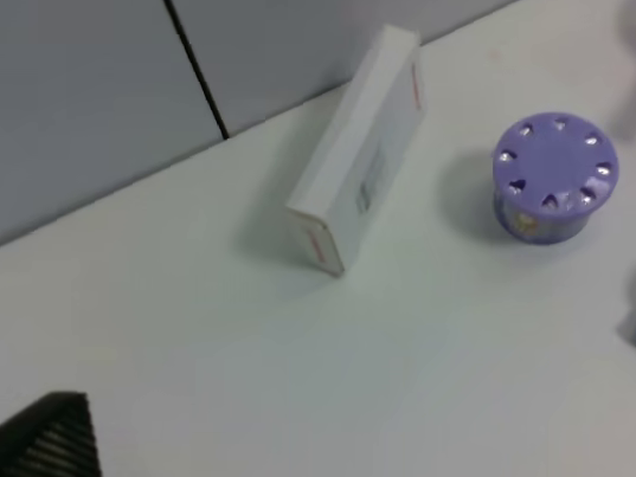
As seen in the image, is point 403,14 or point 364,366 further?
point 403,14

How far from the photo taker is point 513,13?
1.852 ft

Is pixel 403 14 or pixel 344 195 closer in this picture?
pixel 344 195

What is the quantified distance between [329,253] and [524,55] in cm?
22.7

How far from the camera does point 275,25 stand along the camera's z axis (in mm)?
475

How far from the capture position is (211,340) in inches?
18.56

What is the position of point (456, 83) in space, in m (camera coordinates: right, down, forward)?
(0.104, -0.117, 0.542)

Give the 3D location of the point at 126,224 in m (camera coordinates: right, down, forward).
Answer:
(-0.137, -0.010, 0.522)

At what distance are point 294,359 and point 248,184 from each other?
139 mm

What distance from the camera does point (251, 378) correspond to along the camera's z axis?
0.456 metres

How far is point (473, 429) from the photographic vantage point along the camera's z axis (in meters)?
0.422

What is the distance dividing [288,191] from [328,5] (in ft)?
0.423

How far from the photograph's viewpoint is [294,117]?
0.546m

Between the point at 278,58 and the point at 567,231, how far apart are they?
0.225 m

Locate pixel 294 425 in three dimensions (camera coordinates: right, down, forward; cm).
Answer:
(-1.4, 11.4, 43.8)

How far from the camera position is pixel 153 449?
1.455ft

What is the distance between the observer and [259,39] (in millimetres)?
479

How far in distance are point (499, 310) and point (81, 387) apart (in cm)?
27.2

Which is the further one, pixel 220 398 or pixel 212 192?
pixel 212 192

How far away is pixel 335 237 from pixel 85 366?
186mm

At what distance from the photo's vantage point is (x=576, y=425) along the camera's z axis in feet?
1.362
